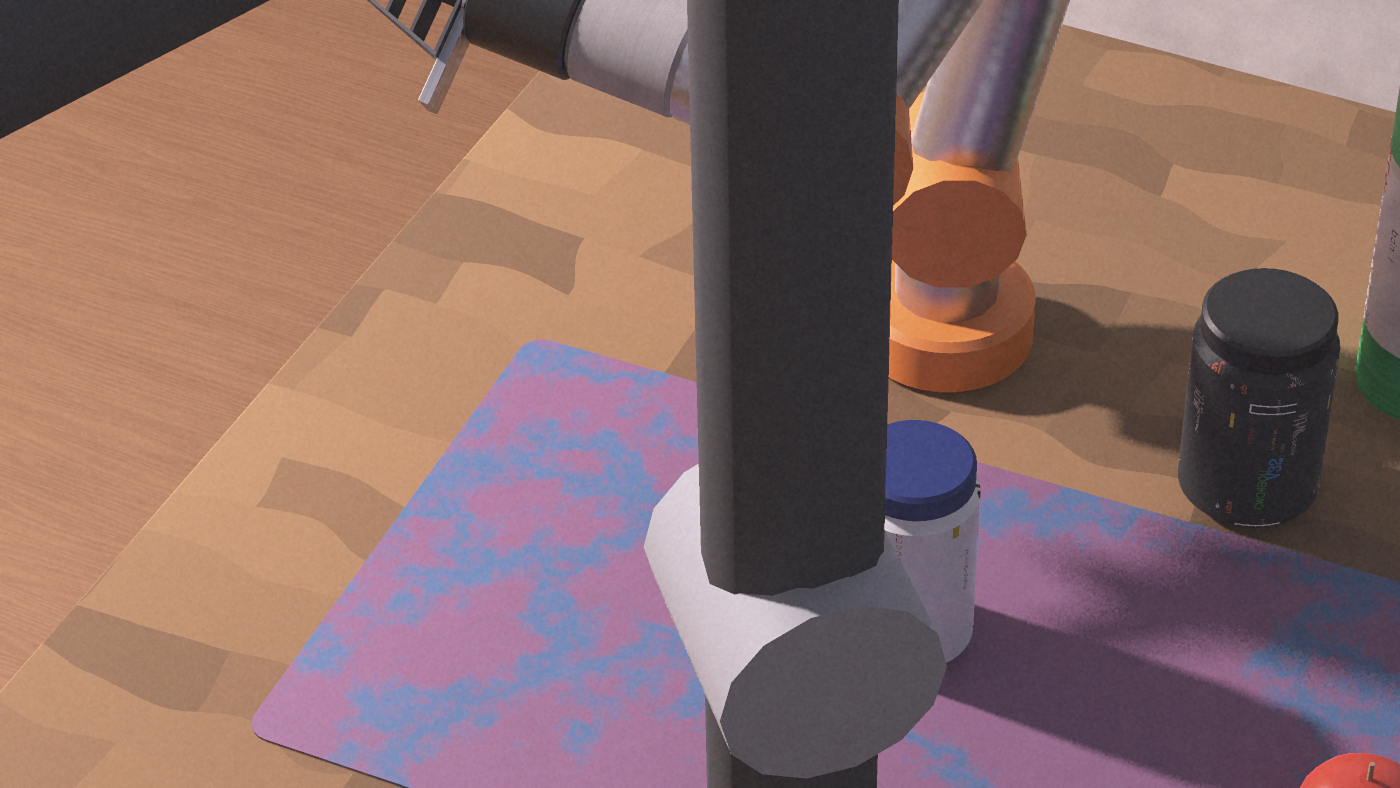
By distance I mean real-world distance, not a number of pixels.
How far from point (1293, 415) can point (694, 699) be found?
31.9 centimetres

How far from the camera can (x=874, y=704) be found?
1311 millimetres

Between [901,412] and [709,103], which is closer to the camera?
[709,103]

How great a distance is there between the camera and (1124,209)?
183.8 cm

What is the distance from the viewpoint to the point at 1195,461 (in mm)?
1637

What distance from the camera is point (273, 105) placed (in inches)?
118.34

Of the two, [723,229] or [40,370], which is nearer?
[723,229]

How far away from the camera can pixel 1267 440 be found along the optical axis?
1.602 meters

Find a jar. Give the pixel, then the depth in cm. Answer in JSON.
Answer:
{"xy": [1259, 397], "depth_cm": 158.4}

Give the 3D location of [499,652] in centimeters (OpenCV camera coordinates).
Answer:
(-9.7, 12.4, 159.2)

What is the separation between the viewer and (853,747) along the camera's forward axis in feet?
4.344

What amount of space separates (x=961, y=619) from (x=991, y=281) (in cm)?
22.4

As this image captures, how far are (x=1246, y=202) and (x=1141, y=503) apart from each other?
0.832 feet

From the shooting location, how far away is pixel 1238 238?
1818 mm

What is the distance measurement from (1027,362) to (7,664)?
3.428 ft

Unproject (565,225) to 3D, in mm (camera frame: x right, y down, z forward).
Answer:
(-75, -93, 1835)

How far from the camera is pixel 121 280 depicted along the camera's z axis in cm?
282.5

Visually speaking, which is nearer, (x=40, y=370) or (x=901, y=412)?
(x=901, y=412)
